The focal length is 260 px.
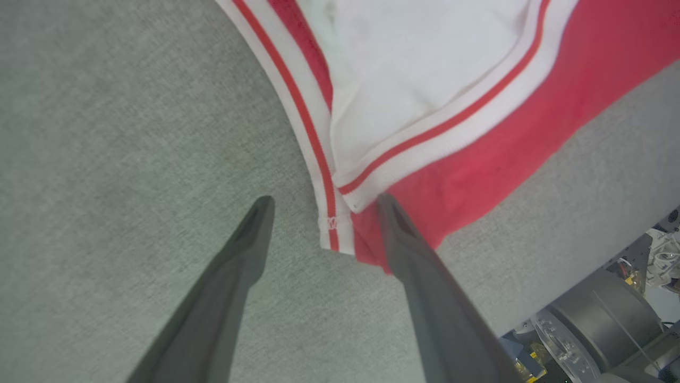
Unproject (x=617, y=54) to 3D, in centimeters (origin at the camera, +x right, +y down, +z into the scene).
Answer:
(13.0, -6.1, 11.5)

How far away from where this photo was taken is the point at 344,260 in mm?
132

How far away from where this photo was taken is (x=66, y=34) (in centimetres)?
9.3

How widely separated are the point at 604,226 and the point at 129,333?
0.936ft

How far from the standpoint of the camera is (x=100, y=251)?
0.115 m

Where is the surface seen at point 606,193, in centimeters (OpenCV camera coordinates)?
(15.9, 0.6, 14.9)

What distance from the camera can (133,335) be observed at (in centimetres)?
12.9

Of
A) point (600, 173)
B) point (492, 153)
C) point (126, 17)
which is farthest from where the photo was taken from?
point (600, 173)

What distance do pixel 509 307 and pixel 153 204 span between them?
216 mm

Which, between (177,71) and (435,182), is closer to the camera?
(177,71)

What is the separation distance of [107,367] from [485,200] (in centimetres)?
22.2

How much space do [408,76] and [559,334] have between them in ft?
1.634

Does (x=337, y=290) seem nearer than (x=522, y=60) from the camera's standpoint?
No

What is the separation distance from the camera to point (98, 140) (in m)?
0.103

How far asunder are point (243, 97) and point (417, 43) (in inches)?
2.89

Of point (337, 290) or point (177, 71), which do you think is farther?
point (337, 290)

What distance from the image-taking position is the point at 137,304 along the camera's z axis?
124mm

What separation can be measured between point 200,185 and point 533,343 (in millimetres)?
697

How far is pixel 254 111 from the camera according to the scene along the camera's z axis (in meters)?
0.106

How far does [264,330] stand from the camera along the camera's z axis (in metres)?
0.137

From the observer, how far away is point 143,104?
0.101 metres

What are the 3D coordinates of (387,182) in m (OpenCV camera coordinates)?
(0.020, 0.000, 0.115)

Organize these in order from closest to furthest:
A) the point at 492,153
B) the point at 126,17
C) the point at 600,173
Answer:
1. the point at 126,17
2. the point at 492,153
3. the point at 600,173
